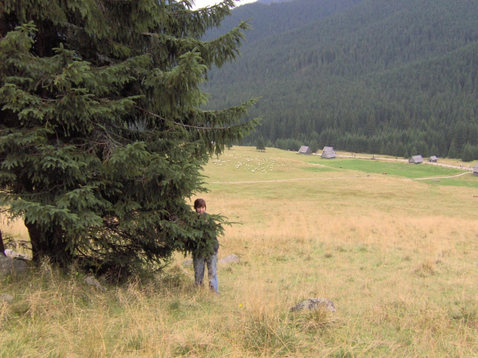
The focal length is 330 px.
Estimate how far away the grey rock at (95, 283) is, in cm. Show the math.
Endpoints: (85, 276), (103, 291)
Physical size ≈ 36.2 cm
Size in pixels = √((103 - 85)² + (291 - 276)²) = 23 px
Depth = focal length × physical size / size in pixels = 330 × 36.2 / 23 = 519.4 cm
